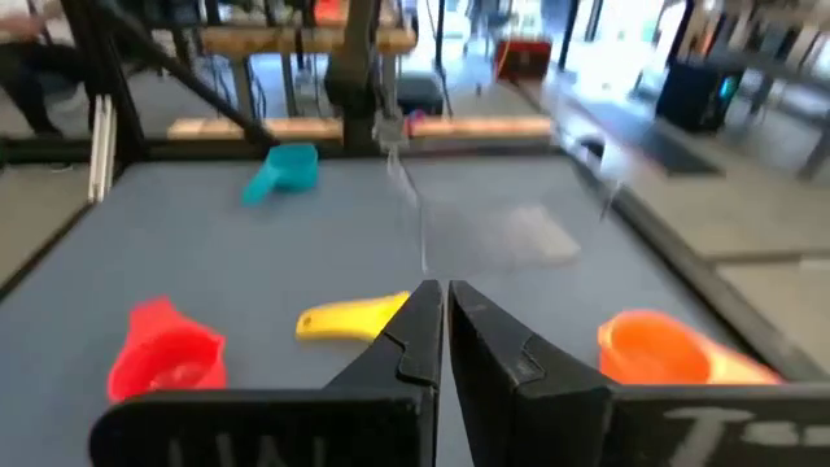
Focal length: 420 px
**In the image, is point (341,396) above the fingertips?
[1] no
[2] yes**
[1]

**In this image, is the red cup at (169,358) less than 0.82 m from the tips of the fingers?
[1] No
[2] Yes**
[2]

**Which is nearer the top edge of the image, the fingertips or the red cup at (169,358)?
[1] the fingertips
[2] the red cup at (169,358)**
[1]

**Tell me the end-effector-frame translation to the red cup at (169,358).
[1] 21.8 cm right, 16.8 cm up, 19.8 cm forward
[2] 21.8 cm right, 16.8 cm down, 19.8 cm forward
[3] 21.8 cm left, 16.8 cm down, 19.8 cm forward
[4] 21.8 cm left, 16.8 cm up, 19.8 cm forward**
[3]

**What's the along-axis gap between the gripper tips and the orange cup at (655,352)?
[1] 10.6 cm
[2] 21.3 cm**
[2]

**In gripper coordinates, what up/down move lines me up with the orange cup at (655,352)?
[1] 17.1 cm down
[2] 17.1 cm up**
[1]

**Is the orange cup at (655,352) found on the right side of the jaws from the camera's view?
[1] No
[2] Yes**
[2]

